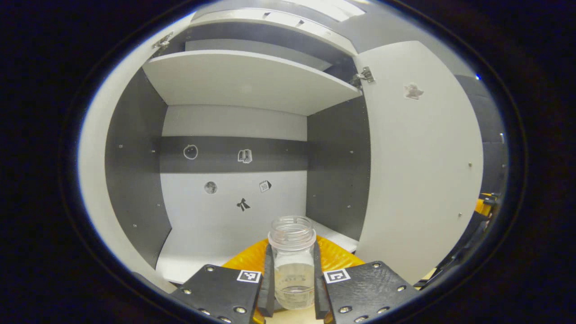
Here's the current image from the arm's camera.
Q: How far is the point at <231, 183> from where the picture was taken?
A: 39.9 cm
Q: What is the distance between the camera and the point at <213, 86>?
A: 26.1 cm
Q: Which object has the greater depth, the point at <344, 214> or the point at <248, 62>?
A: The point at <344, 214>
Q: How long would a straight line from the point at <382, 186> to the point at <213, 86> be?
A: 46.8 cm
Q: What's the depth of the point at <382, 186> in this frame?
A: 26.1 cm
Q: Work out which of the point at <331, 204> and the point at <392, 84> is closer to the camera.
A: The point at <392, 84>
